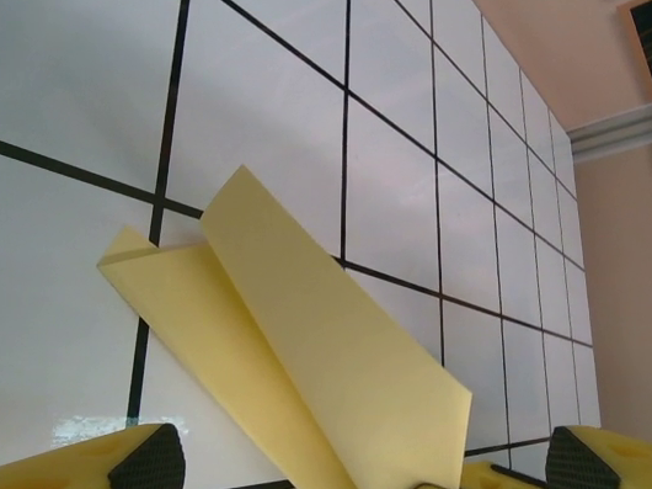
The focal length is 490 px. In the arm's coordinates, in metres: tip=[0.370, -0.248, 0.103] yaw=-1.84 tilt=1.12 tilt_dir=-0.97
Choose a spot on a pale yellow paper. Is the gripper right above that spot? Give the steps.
Pale yellow paper: pixel (391, 414)
Spot straight below the gripper: (119, 434)
Offset right in the image ≈ 0.053 m
Offset up in the image ≈ 0.006 m
Image right, in the arm's axes = (cos(yaw), sin(yaw)) = (cos(-1.84), sin(-1.84)) = (-0.266, -0.964)
Image up, in the arm's axes = (-sin(yaw), cos(yaw)) = (0.964, -0.266)
Move = offset right · image right + offset up · image up = 0.053 · (-0.266, -0.964) + 0.006 · (0.964, -0.266) = (-0.008, -0.053) m
Goal = tip + move = (0.370, -0.248) + (-0.008, -0.053) = (0.362, -0.301) m
Length of the move = √((-0.008)² + (-0.053)²) = 0.054 m
Lined up (within 0.02 m)? 0.054 ≥ 0.02, so no
